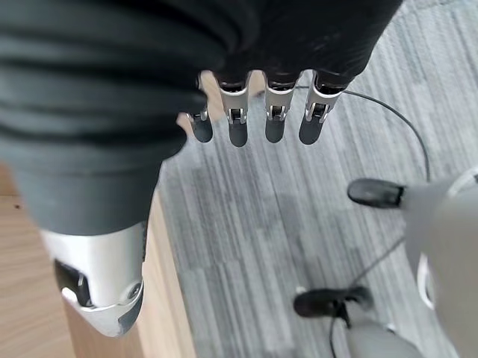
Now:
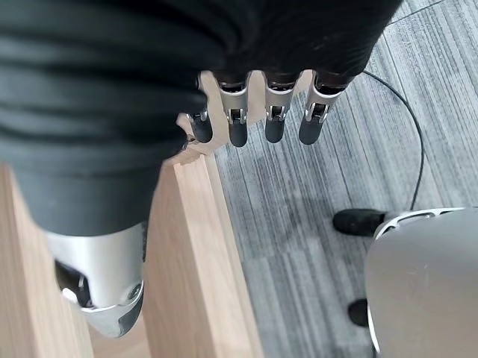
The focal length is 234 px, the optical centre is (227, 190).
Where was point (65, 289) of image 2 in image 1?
on the gripper
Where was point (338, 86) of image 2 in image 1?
on the gripper
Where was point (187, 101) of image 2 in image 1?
on the gripper
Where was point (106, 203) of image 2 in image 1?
on the gripper
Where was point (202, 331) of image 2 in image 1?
[135, 347]
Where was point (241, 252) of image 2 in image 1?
[178, 263]
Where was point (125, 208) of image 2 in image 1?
on the gripper
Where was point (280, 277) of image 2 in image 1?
[215, 287]
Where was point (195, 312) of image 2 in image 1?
hidden
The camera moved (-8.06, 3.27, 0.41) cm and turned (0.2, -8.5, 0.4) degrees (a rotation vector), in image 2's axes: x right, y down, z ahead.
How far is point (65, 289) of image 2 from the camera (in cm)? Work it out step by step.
Same point in image 1: it moves with the camera, so can't triangulate
Depth by eye ≈ 7.3 cm
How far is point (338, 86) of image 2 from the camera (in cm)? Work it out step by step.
Same point in image 1: it moves with the camera, so can't triangulate
Depth by eye ≈ 11.9 cm
